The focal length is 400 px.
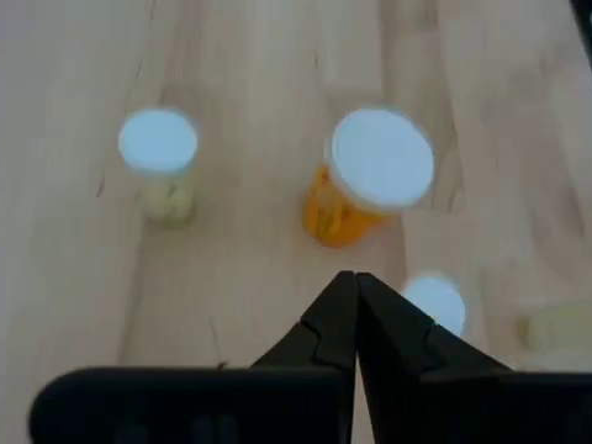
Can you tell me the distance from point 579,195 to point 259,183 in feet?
0.745

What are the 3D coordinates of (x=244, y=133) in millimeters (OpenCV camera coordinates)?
(-28, -49, 227)

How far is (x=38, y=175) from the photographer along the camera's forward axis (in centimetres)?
19.4

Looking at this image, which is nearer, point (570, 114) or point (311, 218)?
point (311, 218)

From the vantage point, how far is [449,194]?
0.244 metres

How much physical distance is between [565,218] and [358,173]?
0.630ft

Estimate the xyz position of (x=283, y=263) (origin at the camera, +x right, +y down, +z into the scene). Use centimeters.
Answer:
(-0.6, 2.1, 20.6)

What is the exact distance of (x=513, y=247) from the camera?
242 mm

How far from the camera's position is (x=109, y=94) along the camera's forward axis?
8.53 inches

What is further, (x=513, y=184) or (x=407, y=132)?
(x=513, y=184)

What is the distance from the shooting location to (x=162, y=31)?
23.8 cm

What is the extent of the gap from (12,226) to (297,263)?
0.130 m

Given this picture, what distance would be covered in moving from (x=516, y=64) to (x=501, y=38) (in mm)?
26

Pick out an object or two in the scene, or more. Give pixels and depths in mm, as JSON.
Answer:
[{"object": "bottles", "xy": [437, 304], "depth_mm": 147}]

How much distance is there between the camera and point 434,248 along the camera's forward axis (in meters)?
0.228

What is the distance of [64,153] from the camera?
0.658 feet

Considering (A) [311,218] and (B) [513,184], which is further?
(B) [513,184]

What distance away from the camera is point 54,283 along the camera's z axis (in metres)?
0.180
